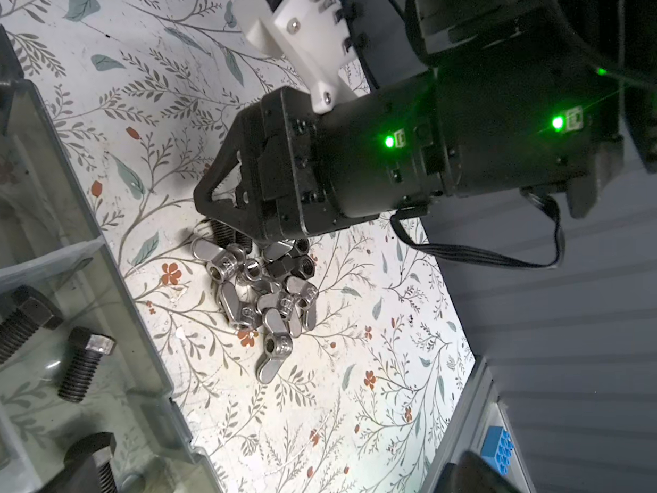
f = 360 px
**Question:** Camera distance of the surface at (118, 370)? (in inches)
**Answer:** Around 7.6in

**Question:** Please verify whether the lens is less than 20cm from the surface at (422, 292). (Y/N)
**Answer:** N

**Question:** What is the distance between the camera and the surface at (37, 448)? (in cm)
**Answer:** Around 15.5cm

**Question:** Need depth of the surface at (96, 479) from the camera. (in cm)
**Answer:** Around 8.3cm

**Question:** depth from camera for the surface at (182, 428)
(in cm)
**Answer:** Around 17.2cm

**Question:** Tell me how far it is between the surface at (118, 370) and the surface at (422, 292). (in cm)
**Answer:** Around 41.2cm

